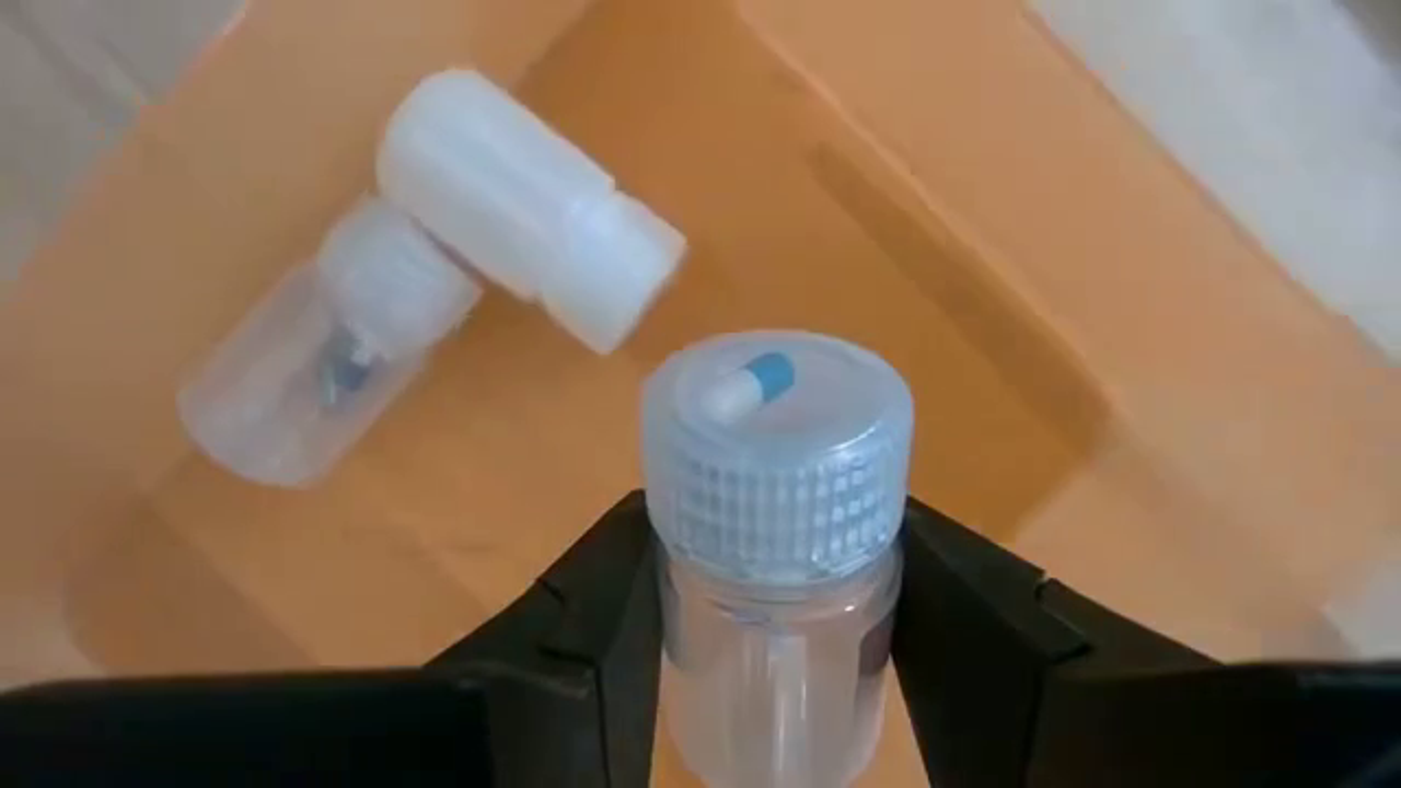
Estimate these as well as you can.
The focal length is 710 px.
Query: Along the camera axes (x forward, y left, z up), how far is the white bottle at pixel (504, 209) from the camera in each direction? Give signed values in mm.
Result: (133, 39, 35)
